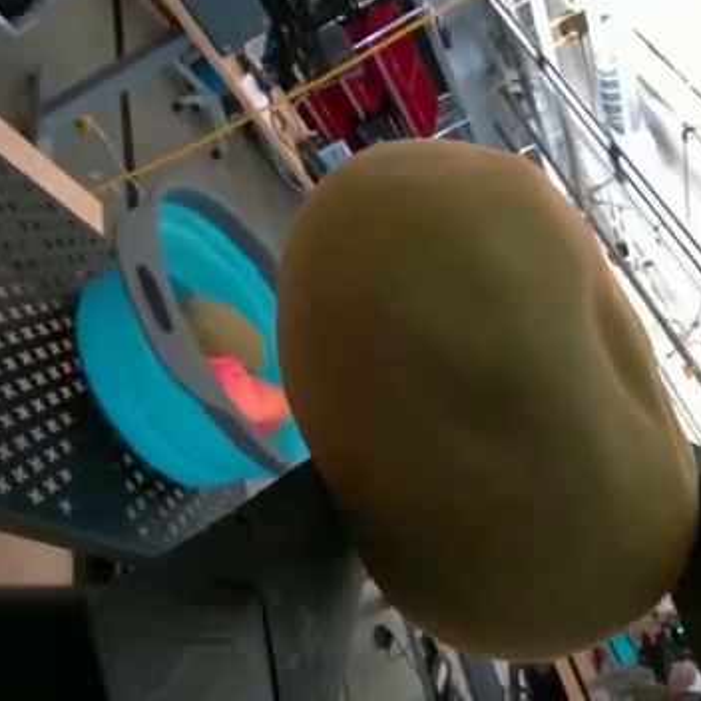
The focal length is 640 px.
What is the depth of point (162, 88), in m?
3.23
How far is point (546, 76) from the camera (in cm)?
465.4
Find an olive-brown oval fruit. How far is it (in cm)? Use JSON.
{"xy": [484, 413], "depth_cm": 7.4}
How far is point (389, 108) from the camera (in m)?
4.21
